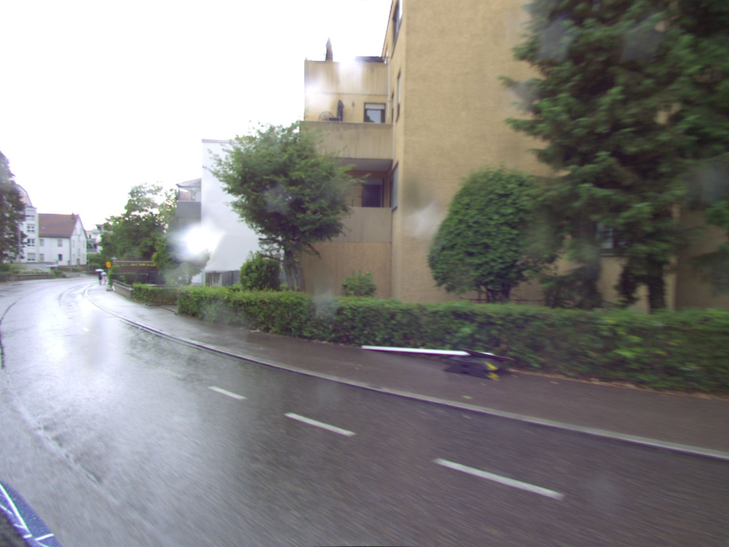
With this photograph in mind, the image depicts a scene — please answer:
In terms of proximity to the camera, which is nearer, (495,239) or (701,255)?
(701,255)

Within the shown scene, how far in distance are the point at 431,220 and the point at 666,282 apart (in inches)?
260

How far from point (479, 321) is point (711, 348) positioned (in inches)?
123

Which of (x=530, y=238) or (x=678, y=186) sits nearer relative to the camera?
(x=678, y=186)

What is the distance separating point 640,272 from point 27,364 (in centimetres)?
1097

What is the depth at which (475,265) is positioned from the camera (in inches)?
379

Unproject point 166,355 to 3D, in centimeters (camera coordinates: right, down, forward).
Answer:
(-1001, 402, 2302)

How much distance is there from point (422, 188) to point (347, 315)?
5.36 meters

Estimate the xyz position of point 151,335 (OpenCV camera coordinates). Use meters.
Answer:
(-5.94, 1.67, 12.74)

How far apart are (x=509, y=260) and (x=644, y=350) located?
3.79 meters

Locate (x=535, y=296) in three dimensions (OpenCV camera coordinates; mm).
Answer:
(4999, 641, 13274)

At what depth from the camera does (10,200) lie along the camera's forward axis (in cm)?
6185

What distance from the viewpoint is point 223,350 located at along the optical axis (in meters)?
13.5

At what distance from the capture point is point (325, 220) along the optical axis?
1143 centimetres

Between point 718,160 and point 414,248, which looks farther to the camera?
point 414,248

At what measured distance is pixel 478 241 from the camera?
31.6 feet

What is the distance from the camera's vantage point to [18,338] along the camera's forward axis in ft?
39.7

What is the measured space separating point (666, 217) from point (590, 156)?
1318 mm

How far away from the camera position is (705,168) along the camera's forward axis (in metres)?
5.96

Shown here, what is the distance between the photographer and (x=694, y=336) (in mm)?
5536

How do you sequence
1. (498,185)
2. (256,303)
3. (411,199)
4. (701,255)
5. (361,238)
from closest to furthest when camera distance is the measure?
(701,255), (498,185), (256,303), (411,199), (361,238)

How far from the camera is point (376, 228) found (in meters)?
15.5

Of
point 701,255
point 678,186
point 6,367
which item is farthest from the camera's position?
point 6,367
